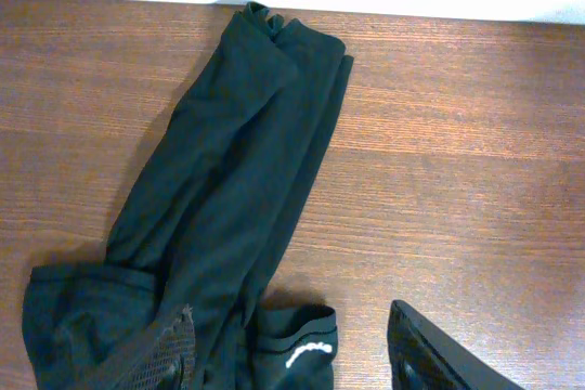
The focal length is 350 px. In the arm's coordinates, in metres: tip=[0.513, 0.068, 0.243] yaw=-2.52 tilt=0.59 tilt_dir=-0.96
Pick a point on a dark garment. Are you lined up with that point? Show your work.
Dark garment: pixel (202, 232)
Going straight down, the gripper lands at: (289, 263)
Offset right in the image ≈ -0.081 m
Offset up in the image ≈ 0.030 m
Image right, in the arm's axes = (cos(yaw), sin(yaw)) = (cos(-2.52), sin(-2.52)) = (-0.813, -0.582)
Image up, in the arm's axes = (-sin(yaw), cos(yaw)) = (0.582, -0.813)
Move = offset right × image right + offset up × image up = -0.081 × (-0.813, -0.582) + 0.030 × (0.582, -0.813) = (0.083, 0.023) m
Target = tip + move = (0.513, 0.068) + (0.083, 0.023) = (0.596, 0.091) m
Length of the move = √(0.083² + 0.023²) = 0.086 m
Lined up (within 0.02 m)? 0.086 ≥ 0.02, so no
